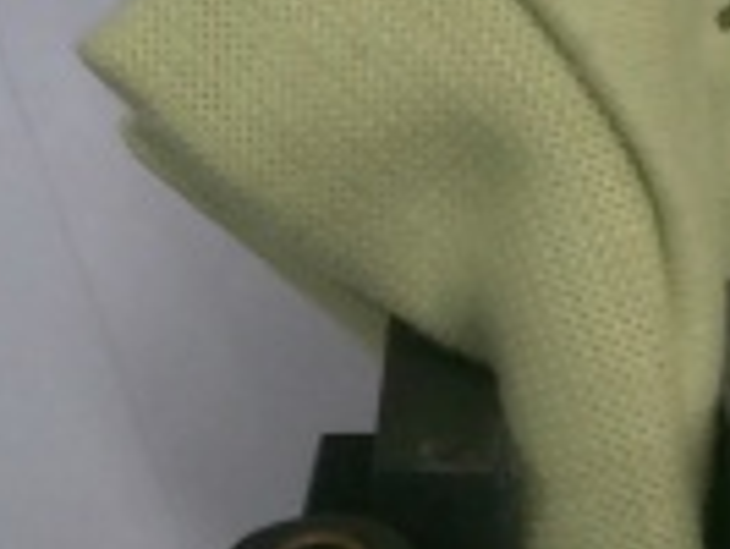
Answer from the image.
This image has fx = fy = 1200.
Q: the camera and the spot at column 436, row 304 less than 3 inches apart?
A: no
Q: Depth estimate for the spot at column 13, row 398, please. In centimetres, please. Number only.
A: 18.2
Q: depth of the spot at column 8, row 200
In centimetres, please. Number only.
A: 19.4
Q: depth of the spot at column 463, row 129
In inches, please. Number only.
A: 3.3
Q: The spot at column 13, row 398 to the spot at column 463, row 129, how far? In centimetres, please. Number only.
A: 11.8
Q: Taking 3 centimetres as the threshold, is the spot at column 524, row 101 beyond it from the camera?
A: yes
